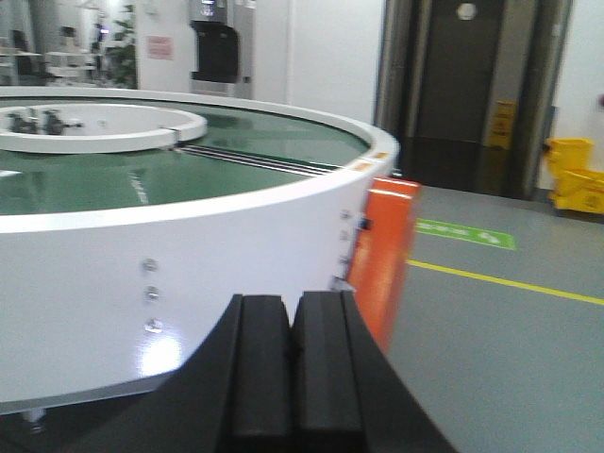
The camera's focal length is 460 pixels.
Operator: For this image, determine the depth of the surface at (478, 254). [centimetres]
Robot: 273.0 centimetres
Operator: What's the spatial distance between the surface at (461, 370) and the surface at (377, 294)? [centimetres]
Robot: 104.7 centimetres
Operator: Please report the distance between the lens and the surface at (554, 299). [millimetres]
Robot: 2234 millimetres
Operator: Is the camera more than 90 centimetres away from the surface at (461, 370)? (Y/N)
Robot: Y
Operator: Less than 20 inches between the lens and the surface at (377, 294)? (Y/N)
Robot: N
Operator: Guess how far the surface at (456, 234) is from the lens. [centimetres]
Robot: 301.3 centimetres
